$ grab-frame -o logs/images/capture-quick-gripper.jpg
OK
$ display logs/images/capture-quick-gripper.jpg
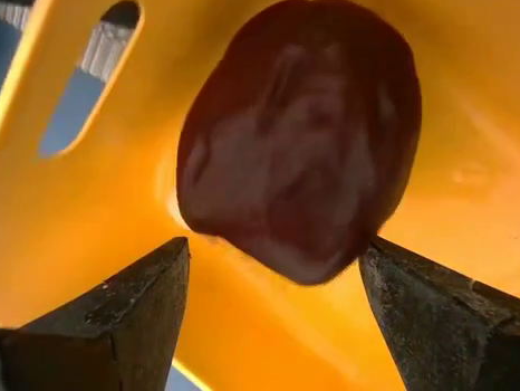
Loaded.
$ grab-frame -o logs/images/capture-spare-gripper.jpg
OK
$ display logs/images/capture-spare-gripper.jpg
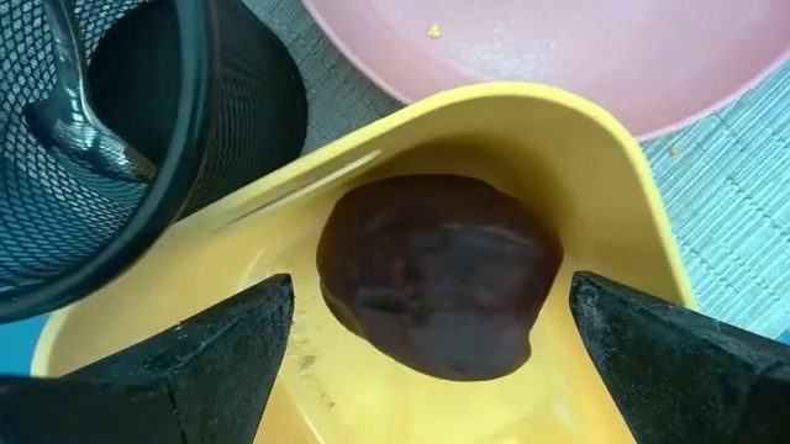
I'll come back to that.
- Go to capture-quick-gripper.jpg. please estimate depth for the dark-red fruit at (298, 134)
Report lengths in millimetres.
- 86 mm
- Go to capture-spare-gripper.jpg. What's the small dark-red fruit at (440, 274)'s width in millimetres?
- 70 mm
